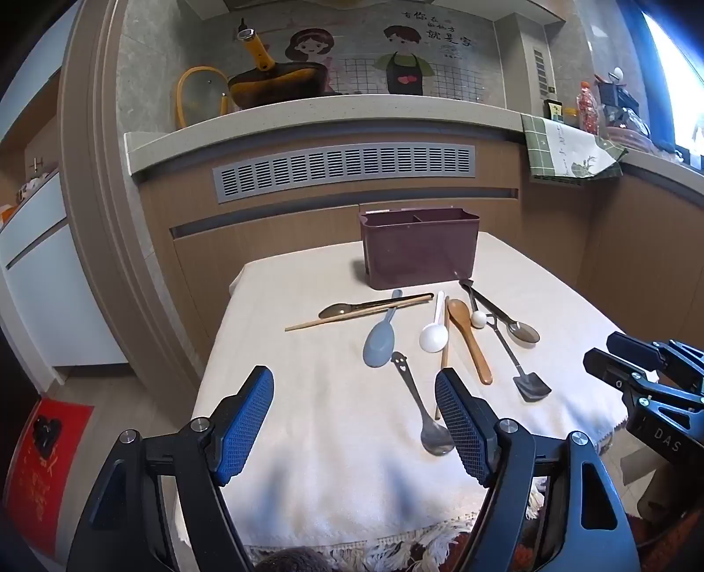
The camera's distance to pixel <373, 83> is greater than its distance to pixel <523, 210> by 23.4 cm.
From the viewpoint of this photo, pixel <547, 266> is 73.5 cm away.
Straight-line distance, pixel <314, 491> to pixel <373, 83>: 124.4 cm.
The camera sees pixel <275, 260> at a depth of 56.5 cm.
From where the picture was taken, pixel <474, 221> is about 37.6 cm away.
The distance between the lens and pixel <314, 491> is 16.8 cm.
